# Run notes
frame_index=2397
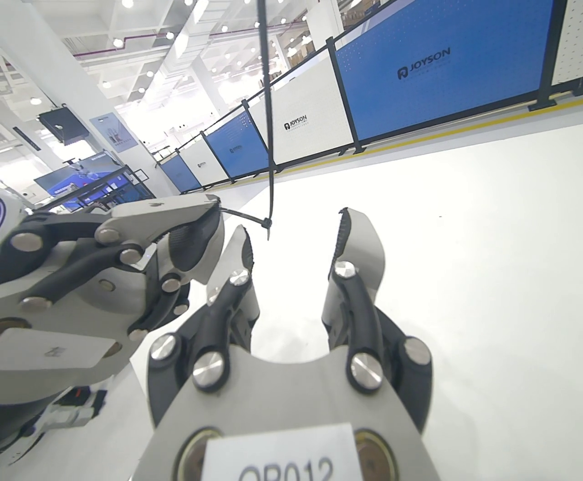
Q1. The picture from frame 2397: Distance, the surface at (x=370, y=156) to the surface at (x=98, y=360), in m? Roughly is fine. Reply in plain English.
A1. They're about 2.3m apart.

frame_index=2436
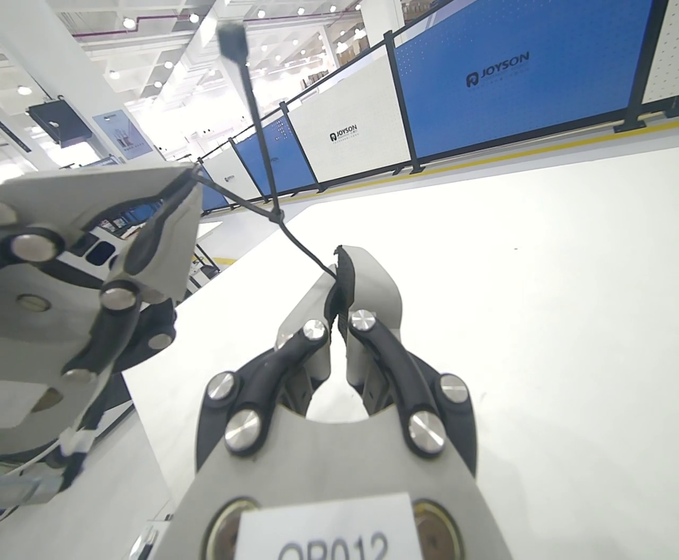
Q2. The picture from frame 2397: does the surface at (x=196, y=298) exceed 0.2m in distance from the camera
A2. Yes

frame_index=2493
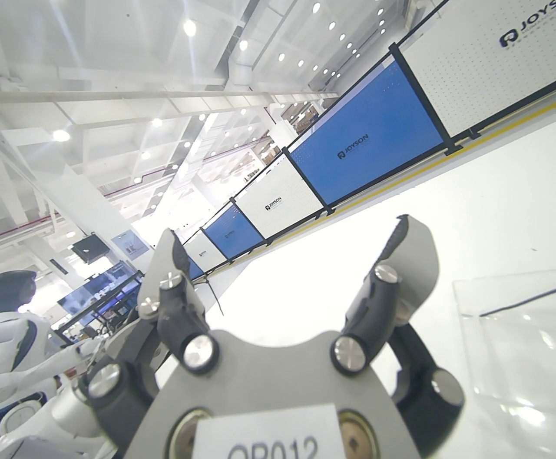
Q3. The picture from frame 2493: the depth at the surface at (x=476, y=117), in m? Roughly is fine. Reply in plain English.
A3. About 1.6m from the camera.

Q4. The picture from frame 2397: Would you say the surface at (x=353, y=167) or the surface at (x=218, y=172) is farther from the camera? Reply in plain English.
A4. The surface at (x=218, y=172) is deeper.

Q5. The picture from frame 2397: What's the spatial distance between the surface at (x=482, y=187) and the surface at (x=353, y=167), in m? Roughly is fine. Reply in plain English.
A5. ~1.9m

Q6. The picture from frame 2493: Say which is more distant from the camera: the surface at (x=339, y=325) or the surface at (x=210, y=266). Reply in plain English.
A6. The surface at (x=210, y=266) is further away.

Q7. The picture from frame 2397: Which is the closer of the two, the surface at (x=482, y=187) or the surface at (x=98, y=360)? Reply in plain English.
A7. It looks like the surface at (x=98, y=360) is nearer.

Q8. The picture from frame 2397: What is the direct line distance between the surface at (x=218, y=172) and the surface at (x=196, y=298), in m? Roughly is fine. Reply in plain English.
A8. roughly 3.9m

